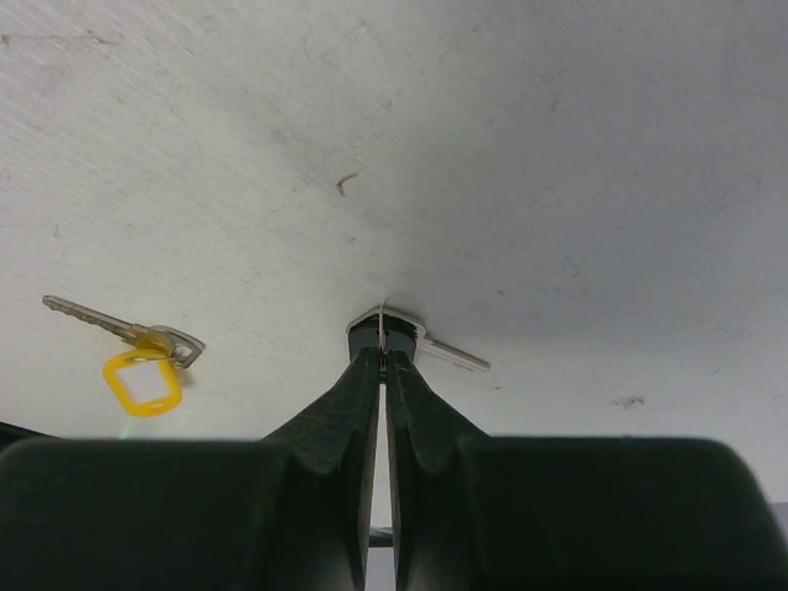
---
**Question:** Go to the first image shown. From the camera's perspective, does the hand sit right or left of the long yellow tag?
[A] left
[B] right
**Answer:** [B]

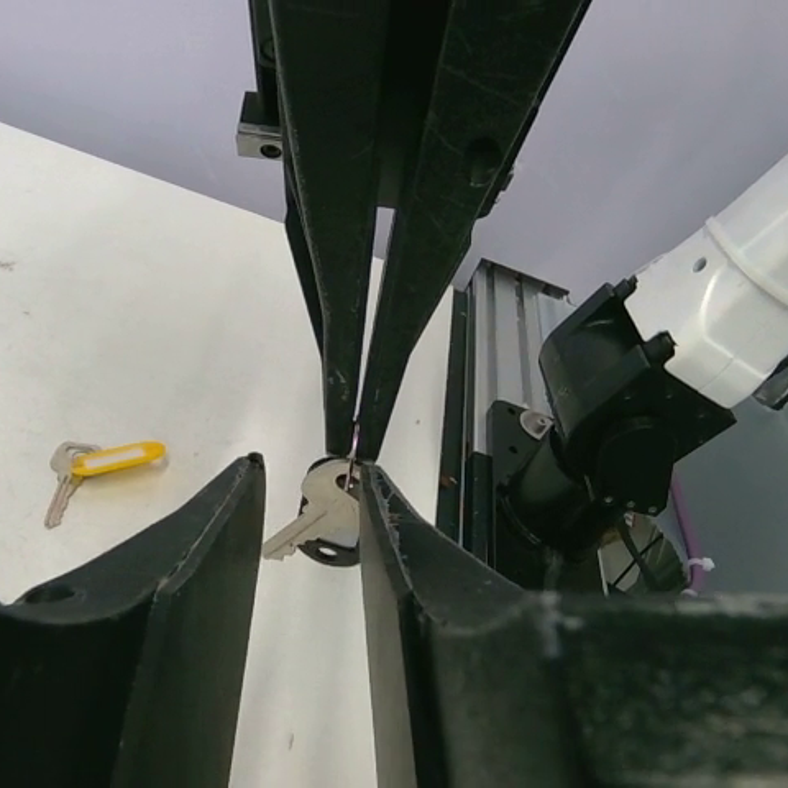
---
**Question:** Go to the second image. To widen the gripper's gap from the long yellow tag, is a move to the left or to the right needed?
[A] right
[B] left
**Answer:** [A]

